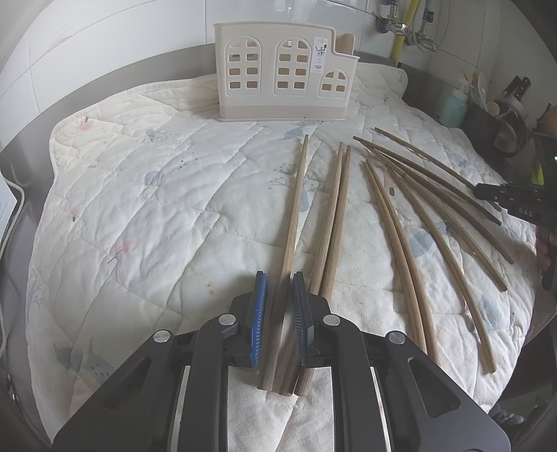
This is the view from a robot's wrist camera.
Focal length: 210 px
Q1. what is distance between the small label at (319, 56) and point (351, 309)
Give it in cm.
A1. about 27.8 centimetres

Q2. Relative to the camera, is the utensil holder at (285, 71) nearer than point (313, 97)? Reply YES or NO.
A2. YES

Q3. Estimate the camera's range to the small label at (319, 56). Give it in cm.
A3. about 20.6 centimetres

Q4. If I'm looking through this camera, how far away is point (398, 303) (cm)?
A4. about 11.8 centimetres

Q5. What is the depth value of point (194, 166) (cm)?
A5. about 19.4 centimetres

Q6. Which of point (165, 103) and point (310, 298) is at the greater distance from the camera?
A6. point (165, 103)

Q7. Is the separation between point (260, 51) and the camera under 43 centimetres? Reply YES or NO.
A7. YES

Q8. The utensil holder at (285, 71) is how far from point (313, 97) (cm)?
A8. about 5.5 centimetres

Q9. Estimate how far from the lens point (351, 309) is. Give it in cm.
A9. about 11.6 centimetres

